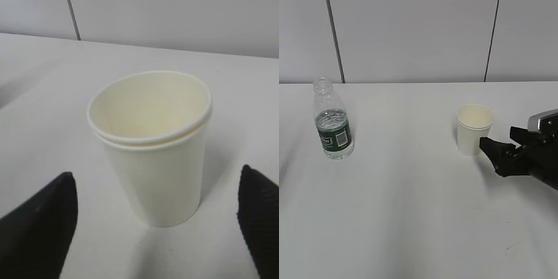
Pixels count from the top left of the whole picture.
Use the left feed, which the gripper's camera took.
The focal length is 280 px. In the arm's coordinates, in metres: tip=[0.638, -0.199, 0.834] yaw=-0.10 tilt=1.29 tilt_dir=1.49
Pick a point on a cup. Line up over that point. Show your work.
Cup: at (151, 146)
Spot straight below the gripper: (168, 272)
Gap right in the image ~ -0.003 m
Gap up in the image ~ 0.028 m
Image right, in the arm's axes = (cos(yaw), sin(yaw)) = (cos(-0.10), sin(-0.10)) = (0.995, -0.100)
Image up, in the arm's axes = (-sin(yaw), cos(yaw)) = (0.100, 0.995)
Move = gap right * image right + gap up * image up = -0.003 * (0.995, -0.100) + 0.028 * (0.100, 0.995) = (0.000, 0.028) m
New position = tip + move = (0.638, -0.199) + (0.000, 0.028) = (0.638, -0.171) m
Distance to move = sqrt(0.000**2 + 0.028**2) = 0.028 m
Lined up before moving (within 0.02 m)? 0.028 >= 0.02, so no
